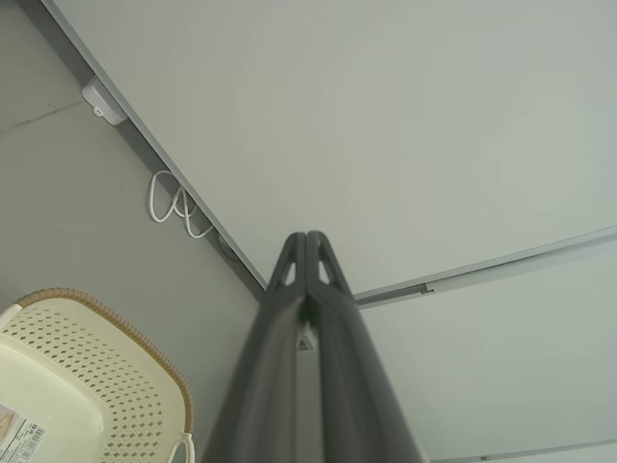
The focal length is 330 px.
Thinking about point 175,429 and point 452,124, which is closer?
point 175,429

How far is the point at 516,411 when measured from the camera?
1217 mm

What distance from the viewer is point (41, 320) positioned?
404mm

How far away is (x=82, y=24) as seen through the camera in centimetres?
57.4

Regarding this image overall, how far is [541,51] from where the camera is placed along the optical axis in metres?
0.535

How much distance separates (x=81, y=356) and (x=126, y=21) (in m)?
0.563

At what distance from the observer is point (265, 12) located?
1.777ft

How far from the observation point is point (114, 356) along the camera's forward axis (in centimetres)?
45.5

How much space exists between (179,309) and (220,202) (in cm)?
26.0

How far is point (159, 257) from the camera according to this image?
0.722 m

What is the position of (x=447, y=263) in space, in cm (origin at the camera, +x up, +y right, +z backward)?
(-8.4, 36.3, -84.9)

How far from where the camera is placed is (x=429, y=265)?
86.0cm

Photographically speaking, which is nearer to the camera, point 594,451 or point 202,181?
point 202,181

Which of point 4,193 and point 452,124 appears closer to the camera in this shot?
point 4,193

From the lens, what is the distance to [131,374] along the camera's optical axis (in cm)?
47.4

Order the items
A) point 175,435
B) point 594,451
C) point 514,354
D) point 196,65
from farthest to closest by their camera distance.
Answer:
point 594,451, point 514,354, point 196,65, point 175,435

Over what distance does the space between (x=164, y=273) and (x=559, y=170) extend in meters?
0.875

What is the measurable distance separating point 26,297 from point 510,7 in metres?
0.774

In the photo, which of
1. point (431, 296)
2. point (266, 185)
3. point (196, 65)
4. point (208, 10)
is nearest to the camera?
point (208, 10)

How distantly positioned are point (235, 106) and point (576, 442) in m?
1.823

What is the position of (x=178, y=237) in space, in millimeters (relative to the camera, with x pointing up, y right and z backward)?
(-14, -313, -796)

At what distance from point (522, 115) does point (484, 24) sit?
0.190 m

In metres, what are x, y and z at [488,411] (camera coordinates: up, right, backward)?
(-0.691, 0.690, -1.241)
